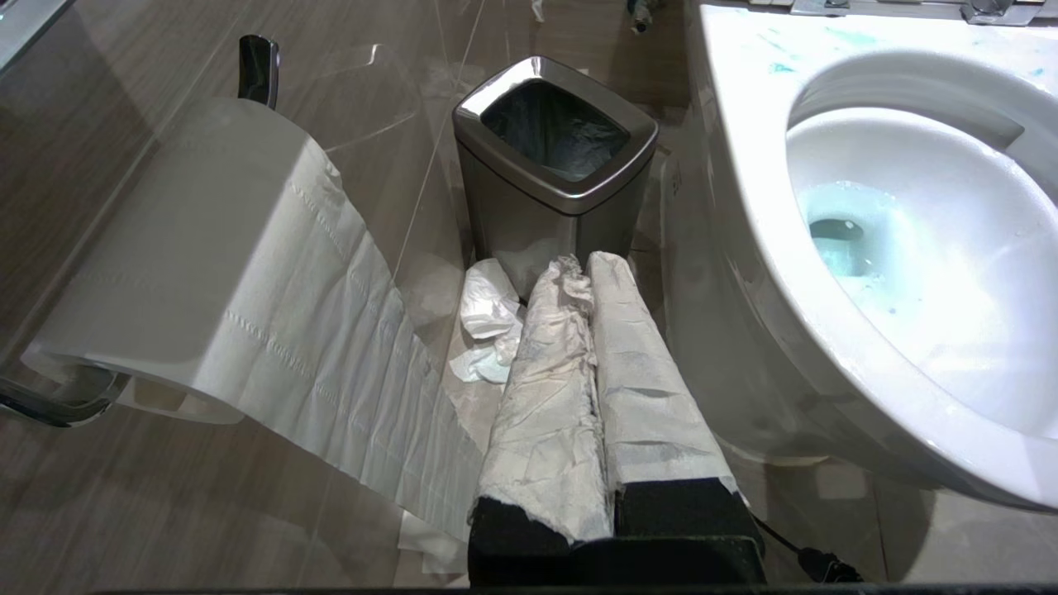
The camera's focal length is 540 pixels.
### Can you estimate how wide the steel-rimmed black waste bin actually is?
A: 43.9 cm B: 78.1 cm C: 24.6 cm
C

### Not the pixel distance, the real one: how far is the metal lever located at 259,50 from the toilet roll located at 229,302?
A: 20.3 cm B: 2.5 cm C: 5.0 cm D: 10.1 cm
D

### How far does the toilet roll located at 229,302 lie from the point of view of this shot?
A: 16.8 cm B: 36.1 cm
A

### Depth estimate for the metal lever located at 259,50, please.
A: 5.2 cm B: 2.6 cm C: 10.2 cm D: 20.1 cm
D

